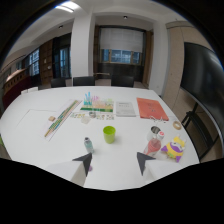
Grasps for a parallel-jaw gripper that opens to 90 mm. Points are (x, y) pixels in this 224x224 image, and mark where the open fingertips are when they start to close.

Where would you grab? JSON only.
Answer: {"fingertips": [[102, 136], [116, 136]]}

